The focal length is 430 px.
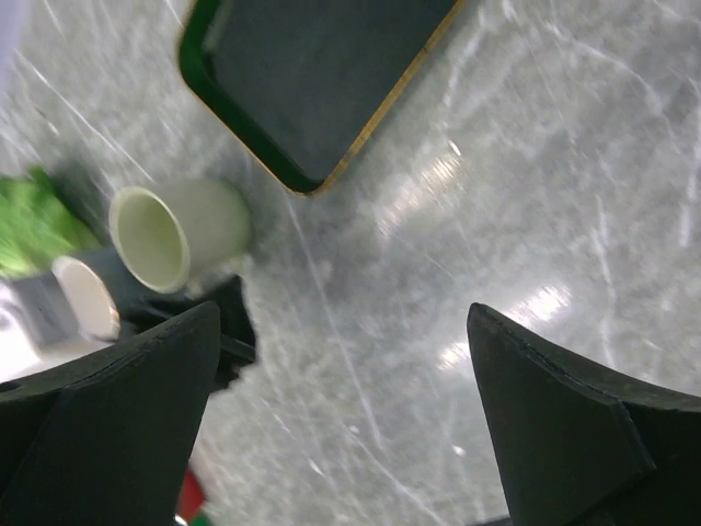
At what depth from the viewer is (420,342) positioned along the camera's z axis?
14.51 inches

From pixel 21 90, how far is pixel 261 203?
1.188ft

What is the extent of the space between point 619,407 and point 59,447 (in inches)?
3.50

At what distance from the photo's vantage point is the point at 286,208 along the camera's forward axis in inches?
15.27

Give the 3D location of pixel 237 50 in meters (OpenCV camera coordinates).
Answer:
(-0.102, -0.175, 0.357)

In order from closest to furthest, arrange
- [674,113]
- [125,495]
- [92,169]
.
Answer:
[125,495]
[674,113]
[92,169]

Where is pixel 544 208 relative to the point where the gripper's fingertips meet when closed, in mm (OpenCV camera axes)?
(132, -54, 142)

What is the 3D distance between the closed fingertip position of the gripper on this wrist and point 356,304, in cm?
23.7

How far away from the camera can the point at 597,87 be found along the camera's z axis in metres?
0.257

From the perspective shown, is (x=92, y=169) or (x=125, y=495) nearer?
(x=125, y=495)

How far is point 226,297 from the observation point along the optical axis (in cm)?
33.7

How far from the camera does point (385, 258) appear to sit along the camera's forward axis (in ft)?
1.176

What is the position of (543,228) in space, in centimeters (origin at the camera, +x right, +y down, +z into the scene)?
(12.8, -2.2, 29.6)

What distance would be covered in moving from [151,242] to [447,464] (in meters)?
0.340

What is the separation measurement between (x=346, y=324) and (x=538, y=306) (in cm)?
16.8

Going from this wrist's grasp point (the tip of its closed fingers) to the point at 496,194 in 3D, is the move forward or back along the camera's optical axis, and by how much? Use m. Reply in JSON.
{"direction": "forward", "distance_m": 0.153}

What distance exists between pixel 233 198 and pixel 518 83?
254 mm

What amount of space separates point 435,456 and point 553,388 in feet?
1.161

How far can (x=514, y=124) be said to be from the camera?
0.284m

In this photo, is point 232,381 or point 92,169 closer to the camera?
point 232,381

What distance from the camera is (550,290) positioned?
0.306 metres

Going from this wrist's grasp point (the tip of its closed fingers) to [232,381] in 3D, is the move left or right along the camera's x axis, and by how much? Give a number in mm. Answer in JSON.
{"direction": "left", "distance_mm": 85}

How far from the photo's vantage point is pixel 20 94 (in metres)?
0.511

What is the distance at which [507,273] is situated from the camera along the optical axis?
31.6 cm

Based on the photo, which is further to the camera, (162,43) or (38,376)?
(162,43)

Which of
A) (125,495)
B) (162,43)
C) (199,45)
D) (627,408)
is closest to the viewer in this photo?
(627,408)

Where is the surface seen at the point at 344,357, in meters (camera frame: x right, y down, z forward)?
(-0.014, 0.093, 0.411)
